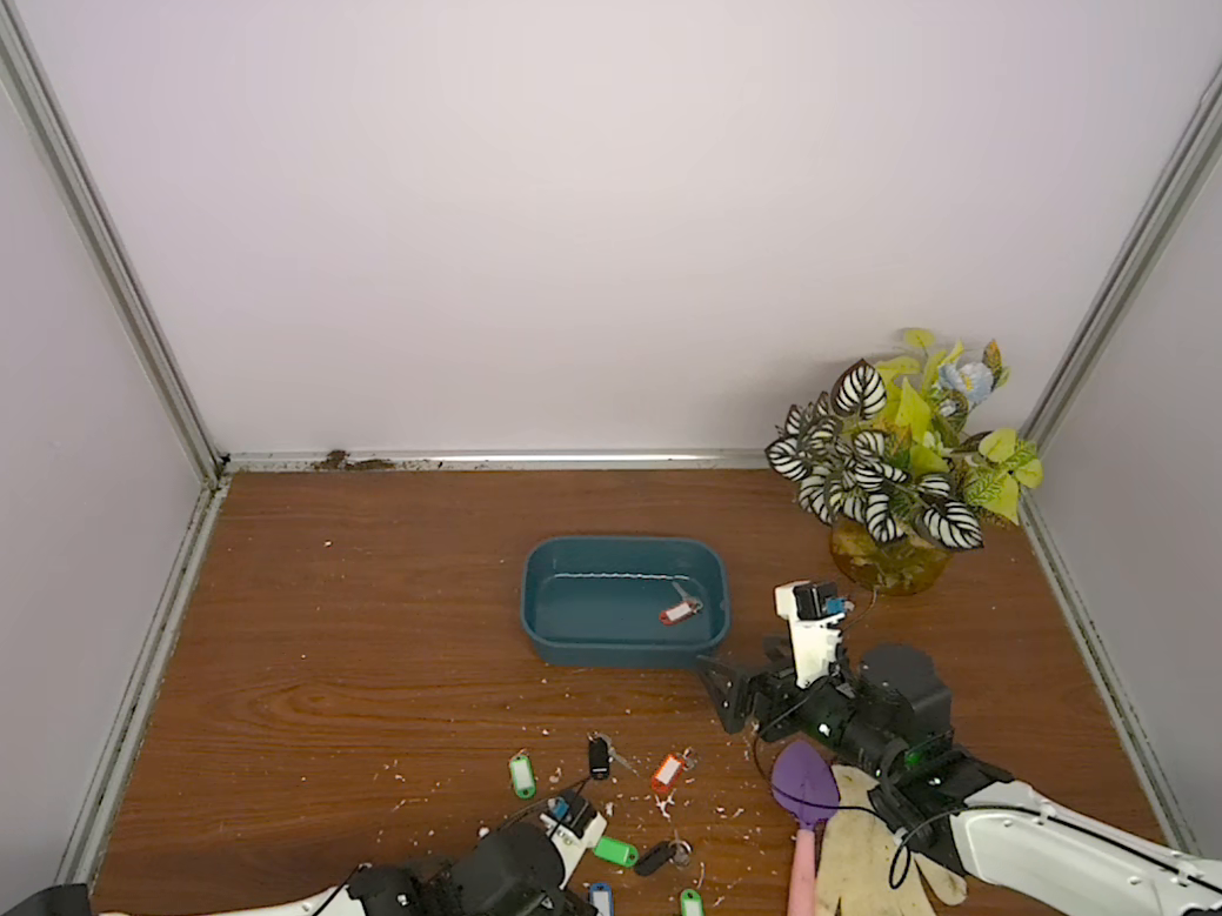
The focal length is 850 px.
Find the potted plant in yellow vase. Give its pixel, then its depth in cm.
(890, 458), 90.6 cm
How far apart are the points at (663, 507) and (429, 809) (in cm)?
52.5
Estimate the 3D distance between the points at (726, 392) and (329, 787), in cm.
71.7
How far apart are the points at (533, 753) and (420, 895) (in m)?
0.314
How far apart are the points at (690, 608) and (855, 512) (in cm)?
23.6
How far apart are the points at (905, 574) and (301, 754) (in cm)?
75.5
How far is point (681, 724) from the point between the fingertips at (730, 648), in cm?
16.7
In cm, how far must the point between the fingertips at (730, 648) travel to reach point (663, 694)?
17.3
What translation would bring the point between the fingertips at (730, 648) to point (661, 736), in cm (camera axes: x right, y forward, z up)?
-5.6, 11.6, -11.6
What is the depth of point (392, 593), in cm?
110.5
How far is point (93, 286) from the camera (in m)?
1.000
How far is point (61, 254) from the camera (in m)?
0.960
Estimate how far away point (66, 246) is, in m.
0.969
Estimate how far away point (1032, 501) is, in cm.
125.9
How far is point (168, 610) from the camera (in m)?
1.144
